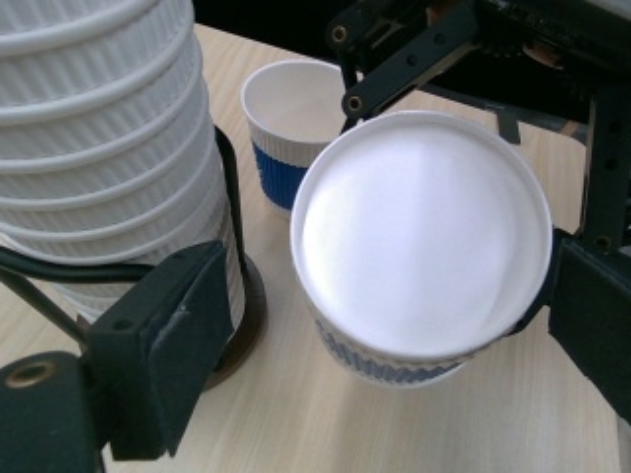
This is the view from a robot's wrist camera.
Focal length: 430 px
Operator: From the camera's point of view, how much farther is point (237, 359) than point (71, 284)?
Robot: Approximately 10.3 cm.
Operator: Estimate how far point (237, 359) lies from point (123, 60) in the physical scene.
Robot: Approximately 18.6 cm.
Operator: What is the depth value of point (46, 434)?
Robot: Approximately 5.2 cm.
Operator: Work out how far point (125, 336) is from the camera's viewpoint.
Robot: Approximately 6.5 cm.
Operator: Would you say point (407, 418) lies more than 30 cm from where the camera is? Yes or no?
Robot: No.
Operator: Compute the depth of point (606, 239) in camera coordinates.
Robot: Approximately 12.3 cm.
